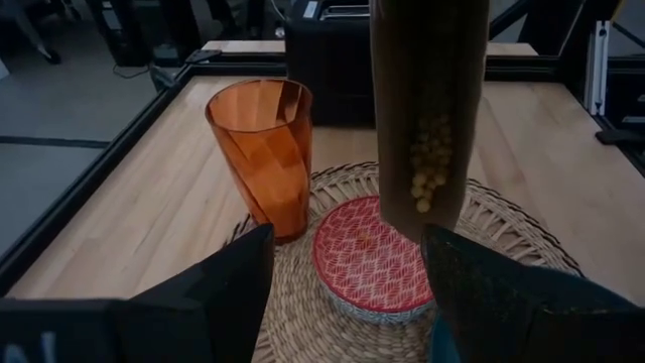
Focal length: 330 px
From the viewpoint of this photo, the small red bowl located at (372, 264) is 27.9 cm away.
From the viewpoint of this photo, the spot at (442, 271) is 9.2 cm away.
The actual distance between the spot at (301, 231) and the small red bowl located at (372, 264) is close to 10.2 cm.
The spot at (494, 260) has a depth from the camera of 7.7 cm.
